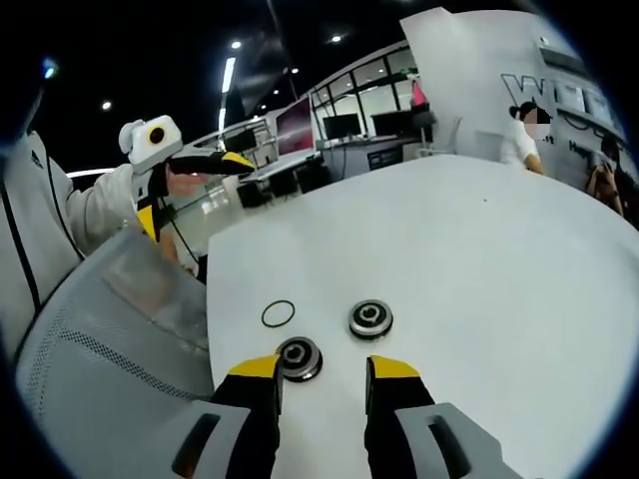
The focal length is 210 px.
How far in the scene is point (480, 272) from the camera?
20.9 cm

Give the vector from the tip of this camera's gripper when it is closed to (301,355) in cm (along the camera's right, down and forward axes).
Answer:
(-2.2, 2.5, 4.0)

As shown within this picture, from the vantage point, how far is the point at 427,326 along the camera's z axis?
6.98 inches

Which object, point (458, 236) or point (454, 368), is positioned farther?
point (458, 236)

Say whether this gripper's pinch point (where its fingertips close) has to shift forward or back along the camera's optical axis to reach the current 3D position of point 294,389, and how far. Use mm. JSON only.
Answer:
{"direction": "forward", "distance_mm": 32}

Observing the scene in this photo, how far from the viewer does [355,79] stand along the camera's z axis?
2997 mm

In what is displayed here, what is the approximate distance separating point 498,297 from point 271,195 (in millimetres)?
4148

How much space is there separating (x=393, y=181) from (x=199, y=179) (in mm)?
538

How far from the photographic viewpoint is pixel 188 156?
0.729 feet

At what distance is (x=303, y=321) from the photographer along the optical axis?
0.740 ft

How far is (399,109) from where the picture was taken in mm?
2710

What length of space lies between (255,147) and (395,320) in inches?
151.45

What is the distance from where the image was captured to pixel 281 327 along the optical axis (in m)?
0.225

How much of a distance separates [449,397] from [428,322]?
0.266 feet

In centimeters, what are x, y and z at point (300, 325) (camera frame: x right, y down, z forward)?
(-2.4, 7.8, 22.2)

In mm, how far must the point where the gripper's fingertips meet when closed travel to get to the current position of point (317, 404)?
63

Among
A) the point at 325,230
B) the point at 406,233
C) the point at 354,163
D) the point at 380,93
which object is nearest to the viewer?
the point at 406,233

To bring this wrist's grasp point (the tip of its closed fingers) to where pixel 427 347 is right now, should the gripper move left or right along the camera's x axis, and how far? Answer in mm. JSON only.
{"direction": "right", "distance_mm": 91}

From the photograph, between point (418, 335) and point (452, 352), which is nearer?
point (452, 352)

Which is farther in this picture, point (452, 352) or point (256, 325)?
point (256, 325)

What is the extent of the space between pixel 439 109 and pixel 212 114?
4507 mm

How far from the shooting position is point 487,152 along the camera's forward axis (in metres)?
0.858

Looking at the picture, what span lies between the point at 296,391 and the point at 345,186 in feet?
2.006

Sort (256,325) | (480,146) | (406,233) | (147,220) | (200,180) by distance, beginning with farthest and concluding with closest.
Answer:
(480,146), (406,233), (200,180), (256,325), (147,220)

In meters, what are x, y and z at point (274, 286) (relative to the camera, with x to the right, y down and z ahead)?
(-0.068, 0.046, 0.293)

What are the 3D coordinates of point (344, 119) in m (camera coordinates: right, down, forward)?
(0.306, -1.809, 2.387)

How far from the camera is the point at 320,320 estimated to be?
22.2cm
